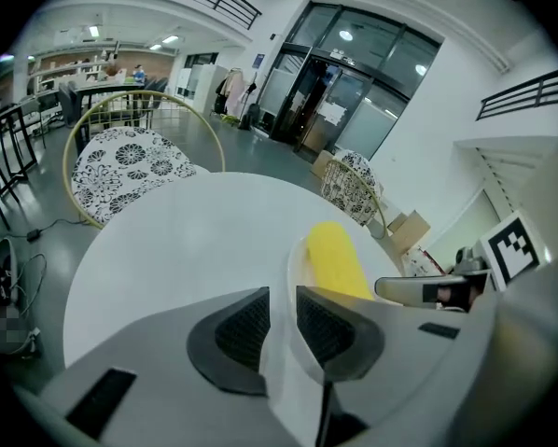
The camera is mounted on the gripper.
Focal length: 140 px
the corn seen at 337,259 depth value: 0.13 meters.
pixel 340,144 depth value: 2.91 meters.
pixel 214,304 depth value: 0.08 meters.
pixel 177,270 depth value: 0.11 meters.
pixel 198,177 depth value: 0.20 meters.
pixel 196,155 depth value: 1.80 meters.
